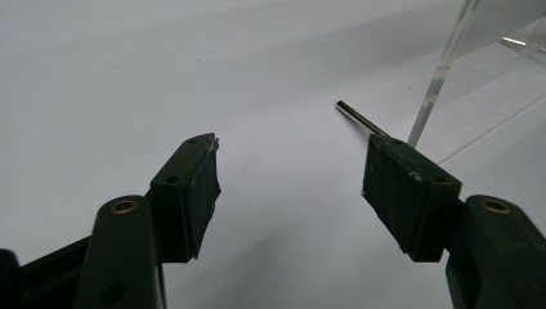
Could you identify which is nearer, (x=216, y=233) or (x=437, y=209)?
(x=437, y=209)

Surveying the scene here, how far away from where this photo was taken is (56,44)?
0.20m

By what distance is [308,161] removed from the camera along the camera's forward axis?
0.17 meters

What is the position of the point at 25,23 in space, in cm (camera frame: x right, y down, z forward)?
(-19.3, -10.2, 21.6)

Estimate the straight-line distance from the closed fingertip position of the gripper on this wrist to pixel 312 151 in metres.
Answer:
0.06

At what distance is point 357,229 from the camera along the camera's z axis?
142 mm

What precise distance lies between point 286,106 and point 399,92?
0.09 meters

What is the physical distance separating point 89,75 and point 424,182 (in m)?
0.21

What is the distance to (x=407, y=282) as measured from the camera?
0.424 feet

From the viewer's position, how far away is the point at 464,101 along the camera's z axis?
215 mm

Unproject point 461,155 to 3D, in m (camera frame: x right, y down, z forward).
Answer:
(0.122, 0.000, 0.180)

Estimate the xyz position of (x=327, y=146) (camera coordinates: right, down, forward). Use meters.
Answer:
(0.034, -0.005, 0.173)

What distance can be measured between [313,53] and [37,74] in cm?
19.9

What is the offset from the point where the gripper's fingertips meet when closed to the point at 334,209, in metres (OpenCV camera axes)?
(0.022, 0.027, 0.036)

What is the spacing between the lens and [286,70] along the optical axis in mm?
215

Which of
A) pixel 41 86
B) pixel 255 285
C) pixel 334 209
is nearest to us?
pixel 255 285

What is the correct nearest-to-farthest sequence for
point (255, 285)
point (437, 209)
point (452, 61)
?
1. point (437, 209)
2. point (255, 285)
3. point (452, 61)

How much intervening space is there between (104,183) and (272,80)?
0.418 feet

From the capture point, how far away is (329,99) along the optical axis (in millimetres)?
200

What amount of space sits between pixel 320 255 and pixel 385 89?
0.14m

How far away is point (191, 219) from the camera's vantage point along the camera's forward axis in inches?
2.99

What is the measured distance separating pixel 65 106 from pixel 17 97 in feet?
0.10

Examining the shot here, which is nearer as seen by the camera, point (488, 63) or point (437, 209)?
point (437, 209)

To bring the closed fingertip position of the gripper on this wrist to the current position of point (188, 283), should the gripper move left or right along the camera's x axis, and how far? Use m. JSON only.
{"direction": "left", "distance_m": 0.046}

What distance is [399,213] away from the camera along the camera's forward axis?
0.08m

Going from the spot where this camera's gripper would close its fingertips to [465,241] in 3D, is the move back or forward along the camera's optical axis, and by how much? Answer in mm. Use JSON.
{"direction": "back", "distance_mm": 43}

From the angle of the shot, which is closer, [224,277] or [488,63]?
[224,277]
